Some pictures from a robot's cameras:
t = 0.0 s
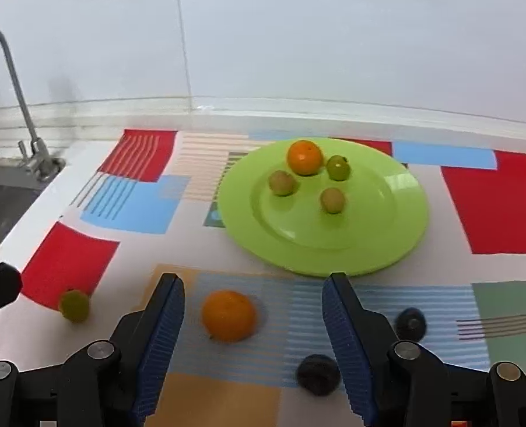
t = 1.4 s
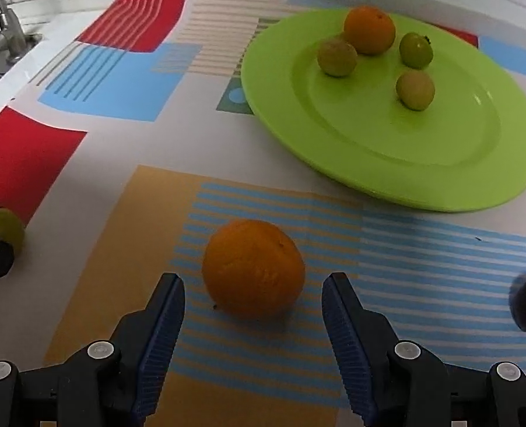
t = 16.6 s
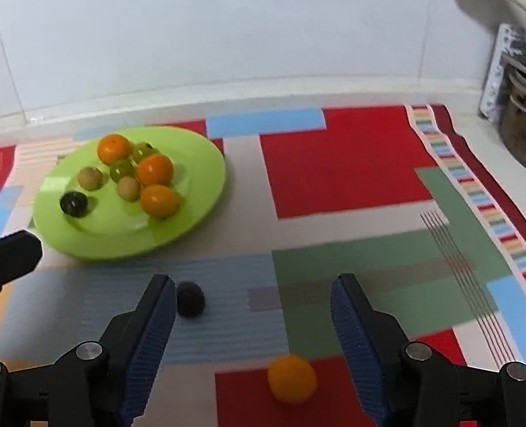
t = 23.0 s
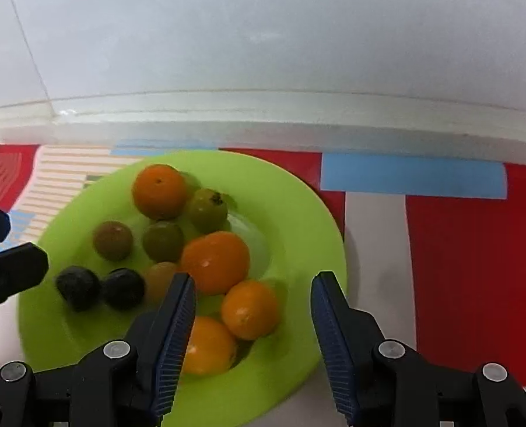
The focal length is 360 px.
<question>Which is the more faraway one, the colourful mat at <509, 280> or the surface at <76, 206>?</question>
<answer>The surface at <76, 206>.</answer>
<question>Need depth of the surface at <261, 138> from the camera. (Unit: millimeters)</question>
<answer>About 283 mm.</answer>
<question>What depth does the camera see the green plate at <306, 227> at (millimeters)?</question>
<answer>About 228 mm.</answer>
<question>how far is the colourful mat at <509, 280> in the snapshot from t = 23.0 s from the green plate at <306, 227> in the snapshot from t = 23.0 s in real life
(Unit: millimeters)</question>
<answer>About 147 mm.</answer>
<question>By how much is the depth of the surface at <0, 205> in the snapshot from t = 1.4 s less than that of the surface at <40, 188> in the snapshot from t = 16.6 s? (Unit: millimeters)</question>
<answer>211 mm.</answer>
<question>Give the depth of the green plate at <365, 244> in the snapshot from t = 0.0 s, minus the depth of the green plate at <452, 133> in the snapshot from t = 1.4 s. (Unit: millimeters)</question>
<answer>117 mm.</answer>
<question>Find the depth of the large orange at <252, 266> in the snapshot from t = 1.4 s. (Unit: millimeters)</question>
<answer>About 126 mm.</answer>
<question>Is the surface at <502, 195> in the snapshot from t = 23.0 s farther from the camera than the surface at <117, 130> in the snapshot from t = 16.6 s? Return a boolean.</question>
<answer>False</answer>
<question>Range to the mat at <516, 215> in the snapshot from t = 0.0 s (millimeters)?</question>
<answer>About 350 mm.</answer>
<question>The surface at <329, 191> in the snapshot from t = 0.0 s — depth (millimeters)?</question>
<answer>About 354 mm.</answer>
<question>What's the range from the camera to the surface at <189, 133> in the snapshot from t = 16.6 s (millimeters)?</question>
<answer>About 425 mm.</answer>
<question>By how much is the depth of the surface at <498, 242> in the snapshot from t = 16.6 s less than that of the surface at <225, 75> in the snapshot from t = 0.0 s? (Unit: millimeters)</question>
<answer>124 mm.</answer>
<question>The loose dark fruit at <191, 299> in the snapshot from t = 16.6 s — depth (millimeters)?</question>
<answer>About 258 mm.</answer>
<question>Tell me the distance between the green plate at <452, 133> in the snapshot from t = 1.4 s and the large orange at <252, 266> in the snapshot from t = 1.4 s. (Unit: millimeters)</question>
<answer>About 165 mm.</answer>
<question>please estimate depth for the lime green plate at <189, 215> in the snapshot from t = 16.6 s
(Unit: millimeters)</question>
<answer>About 326 mm.</answer>
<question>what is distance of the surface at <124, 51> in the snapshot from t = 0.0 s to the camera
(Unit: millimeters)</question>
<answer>About 424 mm.</answer>
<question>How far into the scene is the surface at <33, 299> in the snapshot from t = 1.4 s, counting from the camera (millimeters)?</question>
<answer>About 147 mm.</answer>
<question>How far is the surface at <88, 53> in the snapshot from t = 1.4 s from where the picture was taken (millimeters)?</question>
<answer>About 258 mm.</answer>
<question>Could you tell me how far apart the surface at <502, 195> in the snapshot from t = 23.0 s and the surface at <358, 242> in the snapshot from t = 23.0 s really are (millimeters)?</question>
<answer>About 128 mm.</answer>
